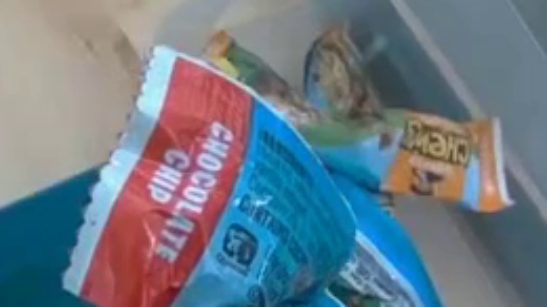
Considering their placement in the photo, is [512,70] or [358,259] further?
[512,70]

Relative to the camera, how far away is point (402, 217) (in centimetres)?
32.5

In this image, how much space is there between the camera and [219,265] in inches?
3.47

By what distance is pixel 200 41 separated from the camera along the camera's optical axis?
25.8 centimetres

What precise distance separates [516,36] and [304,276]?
8.45 inches

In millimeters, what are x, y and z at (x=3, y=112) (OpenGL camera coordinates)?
(-111, 17, -270)

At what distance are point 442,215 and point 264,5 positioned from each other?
128mm

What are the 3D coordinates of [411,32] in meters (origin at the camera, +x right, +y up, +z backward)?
(0.060, 0.054, -0.332)

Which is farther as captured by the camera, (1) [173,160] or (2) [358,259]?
(2) [358,259]

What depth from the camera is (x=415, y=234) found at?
0.323 m

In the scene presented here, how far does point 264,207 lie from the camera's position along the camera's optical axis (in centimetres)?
9.3

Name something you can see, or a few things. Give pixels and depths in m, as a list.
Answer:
- bar (228, 236): 0.090 m

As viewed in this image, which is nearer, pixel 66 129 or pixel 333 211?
pixel 333 211

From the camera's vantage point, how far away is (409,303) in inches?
10.40

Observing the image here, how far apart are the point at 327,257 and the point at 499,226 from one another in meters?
0.242

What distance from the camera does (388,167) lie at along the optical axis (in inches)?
10.85

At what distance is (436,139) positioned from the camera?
0.284 meters

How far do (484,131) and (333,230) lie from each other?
0.205 meters
